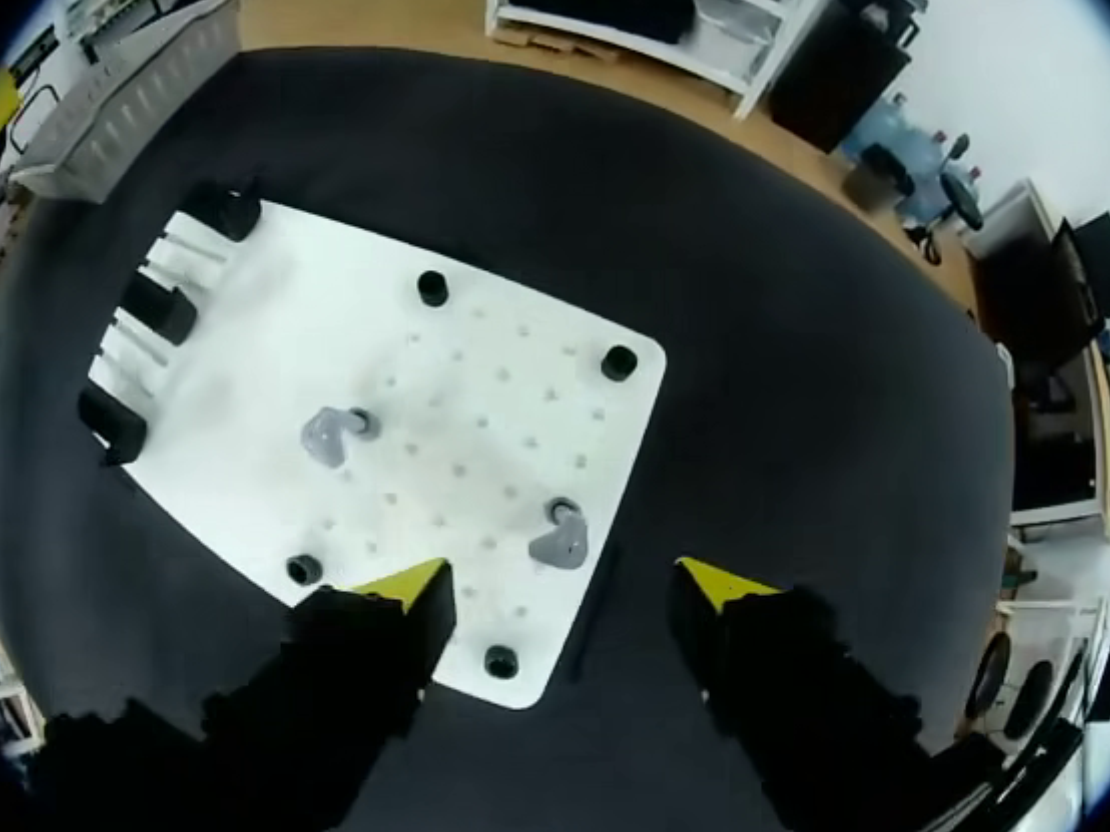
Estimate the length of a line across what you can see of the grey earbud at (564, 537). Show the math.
Real size ≈ 1.8 cm
Edge pixels: (549, 564), (580, 512)
Size in pixels = √((580 - 549)² + (564 - 512)²) = 61 px
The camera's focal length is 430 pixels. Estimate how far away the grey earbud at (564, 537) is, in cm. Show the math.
Distance = focal length · real size / size in pixels = 430 · 1.8 / 61 = 12.7 cm
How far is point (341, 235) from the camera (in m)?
0.163
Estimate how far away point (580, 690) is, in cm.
14.4
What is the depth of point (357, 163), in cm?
18.1
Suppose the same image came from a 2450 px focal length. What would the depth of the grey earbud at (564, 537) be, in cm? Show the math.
Distance = focal length · real size / size in pixels = 2450 · 1.8 / 61 = 72.3 cm
